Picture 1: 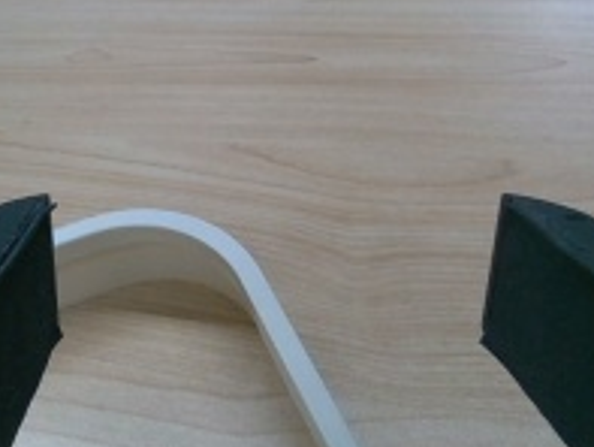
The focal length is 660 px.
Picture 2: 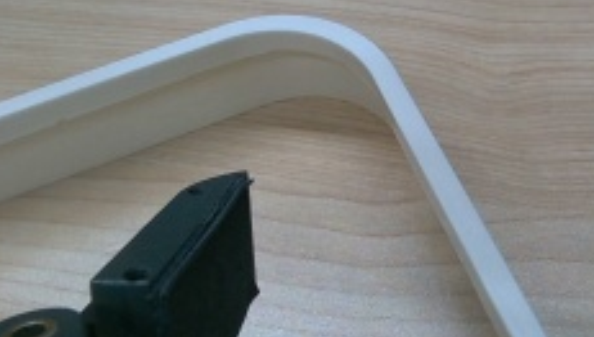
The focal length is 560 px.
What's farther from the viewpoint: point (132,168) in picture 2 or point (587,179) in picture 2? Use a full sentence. Between point (132,168) in picture 2 and point (587,179) in picture 2, the more distant from the lens is point (132,168) in picture 2.
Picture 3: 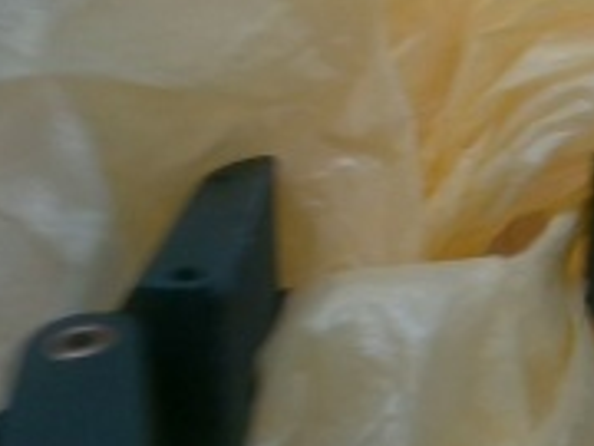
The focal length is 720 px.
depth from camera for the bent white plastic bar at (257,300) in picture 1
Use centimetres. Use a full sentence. Along the camera's viewing axis, the bent white plastic bar at (257,300) in picture 1 is 16.2 centimetres out.
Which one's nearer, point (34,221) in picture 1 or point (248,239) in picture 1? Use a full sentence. Of point (34,221) in picture 1 and point (248,239) in picture 1, the one in front from the camera's view is point (34,221) in picture 1.
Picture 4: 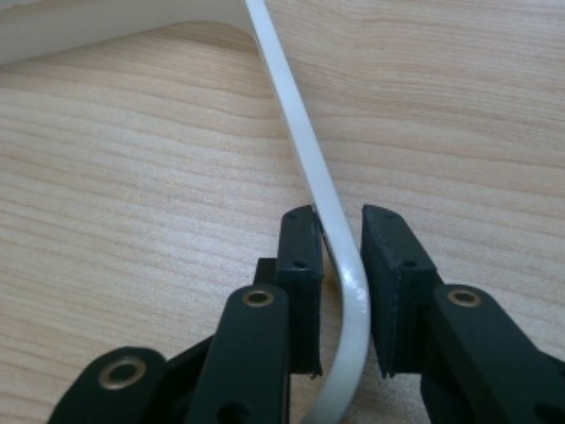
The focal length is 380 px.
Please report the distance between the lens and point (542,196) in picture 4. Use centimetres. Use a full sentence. The distance from the camera to point (542,196) in picture 4 is 12.2 centimetres.
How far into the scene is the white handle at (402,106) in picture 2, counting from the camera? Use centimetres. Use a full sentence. The range from the camera to the white handle at (402,106) in picture 2 is 12.9 centimetres.
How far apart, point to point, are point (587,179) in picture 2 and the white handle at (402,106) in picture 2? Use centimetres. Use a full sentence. Measured point to point, point (587,179) in picture 2 and the white handle at (402,106) in picture 2 are 5.5 centimetres apart.
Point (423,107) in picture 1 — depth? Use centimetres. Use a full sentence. The camera sees point (423,107) in picture 1 at a depth of 25.3 centimetres.
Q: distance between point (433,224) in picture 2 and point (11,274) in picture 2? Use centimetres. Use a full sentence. Point (433,224) in picture 2 and point (11,274) in picture 2 sit about 11.8 centimetres from each other.
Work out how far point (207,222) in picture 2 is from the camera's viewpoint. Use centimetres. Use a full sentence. The estimated depth of point (207,222) in picture 2 from the camera is 8.5 centimetres.
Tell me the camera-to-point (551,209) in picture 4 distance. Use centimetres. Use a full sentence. Point (551,209) in picture 4 sits 12.0 centimetres from the camera.
